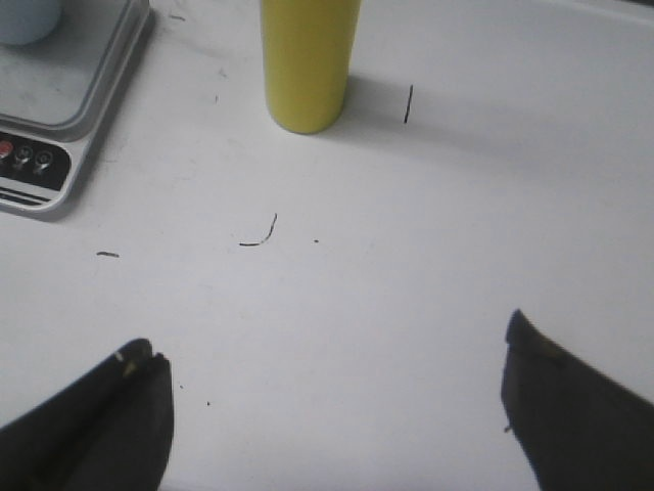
Measured in 3D, the distance from the surface at [584, 175] to the surface at [593, 344] is fourteen centimetres.
From where the picture was taken, the surface at [362, 239] is about thirty-eight centimetres away.
The image puts the surface at [404, 257] at a depth of thirty-eight centimetres.
The estimated distance from the surface at [362, 239] to the surface at [404, 257] is three centimetres.
